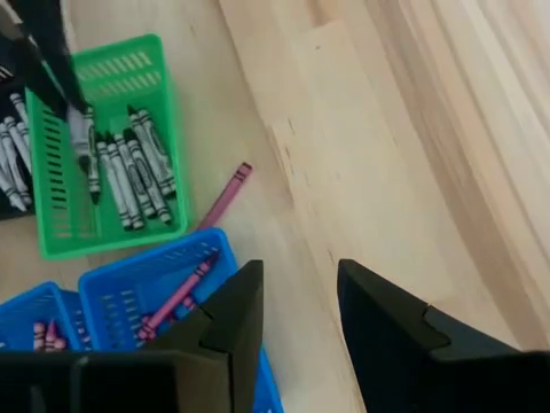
Can you tell if the spot at pixel column 359, row 46 is more than 0.6 metres away from the camera? Return a boolean.
Answer:
false
The spot at pixel column 359, row 46 is how far from the spot at pixel column 496, row 30 (meters)?
Answer:
0.108
The spot at pixel column 516, row 255 is how far from the camera (meters)?
Answer:
0.277
What's the as-the-crow-flies distance from the spot at pixel column 346, row 224 to the spot at pixel column 126, row 336 (meters)?
Answer:
0.189
What's the depth of the spot at pixel column 496, row 30 in this frame (meters)?
Answer:
0.297
